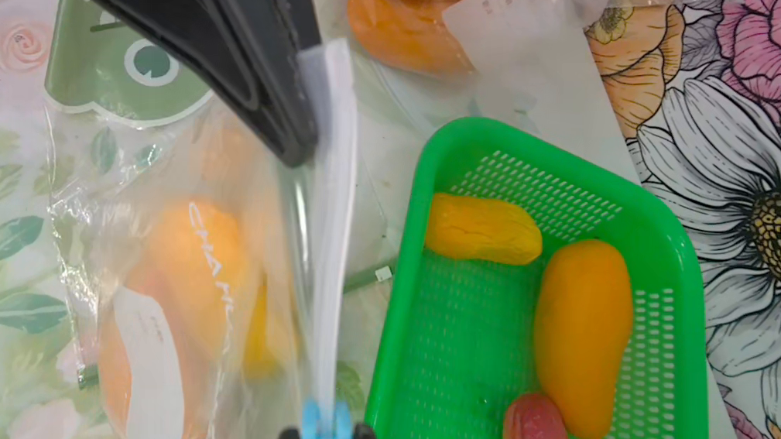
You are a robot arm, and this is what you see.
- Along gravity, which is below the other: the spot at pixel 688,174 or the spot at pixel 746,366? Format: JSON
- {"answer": "spot at pixel 746,366"}
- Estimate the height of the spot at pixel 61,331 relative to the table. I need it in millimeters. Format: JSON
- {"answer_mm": 0}
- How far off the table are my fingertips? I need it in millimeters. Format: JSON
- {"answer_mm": 322}
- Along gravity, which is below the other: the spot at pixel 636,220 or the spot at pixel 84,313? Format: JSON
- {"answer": "spot at pixel 84,313"}
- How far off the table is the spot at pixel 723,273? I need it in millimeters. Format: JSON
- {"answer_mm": 43}
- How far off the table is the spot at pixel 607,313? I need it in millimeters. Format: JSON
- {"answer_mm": 67}
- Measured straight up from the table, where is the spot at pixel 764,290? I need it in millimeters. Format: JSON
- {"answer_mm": 71}
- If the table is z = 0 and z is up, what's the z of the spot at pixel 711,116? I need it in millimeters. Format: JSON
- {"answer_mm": 90}
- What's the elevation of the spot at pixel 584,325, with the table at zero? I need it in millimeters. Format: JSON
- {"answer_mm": 60}
